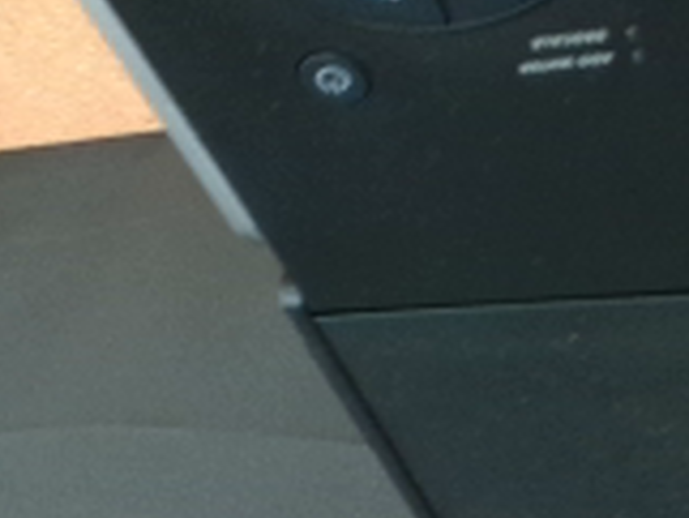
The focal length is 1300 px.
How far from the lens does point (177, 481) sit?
548 mm

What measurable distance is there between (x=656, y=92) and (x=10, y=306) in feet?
1.67

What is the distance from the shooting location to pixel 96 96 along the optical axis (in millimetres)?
705

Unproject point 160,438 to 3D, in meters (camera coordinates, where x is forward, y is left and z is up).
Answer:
(0.566, 0.077, -0.076)

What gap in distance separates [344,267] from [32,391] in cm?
38.7

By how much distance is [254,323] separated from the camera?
1.936ft

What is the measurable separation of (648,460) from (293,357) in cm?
29.0

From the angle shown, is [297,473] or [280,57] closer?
[280,57]

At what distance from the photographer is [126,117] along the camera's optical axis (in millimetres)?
713

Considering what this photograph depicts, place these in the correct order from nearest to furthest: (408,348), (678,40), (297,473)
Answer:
(678,40), (408,348), (297,473)

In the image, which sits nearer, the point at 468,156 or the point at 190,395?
the point at 468,156

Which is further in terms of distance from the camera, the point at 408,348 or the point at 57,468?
the point at 57,468

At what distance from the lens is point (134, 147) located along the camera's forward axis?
0.71m

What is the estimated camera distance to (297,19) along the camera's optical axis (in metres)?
0.21

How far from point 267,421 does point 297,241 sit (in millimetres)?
307

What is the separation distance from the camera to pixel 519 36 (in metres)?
0.20

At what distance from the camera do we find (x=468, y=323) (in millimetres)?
266

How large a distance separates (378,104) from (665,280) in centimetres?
6.6

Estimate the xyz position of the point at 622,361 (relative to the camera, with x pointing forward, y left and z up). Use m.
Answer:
(0.267, -0.057, -0.021)

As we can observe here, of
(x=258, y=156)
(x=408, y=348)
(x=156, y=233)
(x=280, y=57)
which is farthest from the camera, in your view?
(x=156, y=233)

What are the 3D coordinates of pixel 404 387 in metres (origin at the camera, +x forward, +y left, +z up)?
(0.290, -0.013, -0.029)

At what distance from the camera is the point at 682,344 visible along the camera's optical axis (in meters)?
0.26

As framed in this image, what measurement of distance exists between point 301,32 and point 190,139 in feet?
0.12
